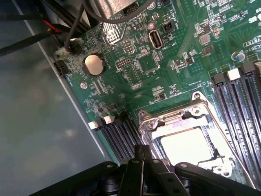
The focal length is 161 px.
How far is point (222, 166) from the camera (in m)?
0.163
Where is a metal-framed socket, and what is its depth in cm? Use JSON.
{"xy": [176, 119], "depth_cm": 15.5}
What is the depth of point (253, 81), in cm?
12.7
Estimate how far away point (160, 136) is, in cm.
16.4
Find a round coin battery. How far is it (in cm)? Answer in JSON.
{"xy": [94, 64], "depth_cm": 15.6}
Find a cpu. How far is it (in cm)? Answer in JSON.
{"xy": [186, 146], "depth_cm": 16.1}
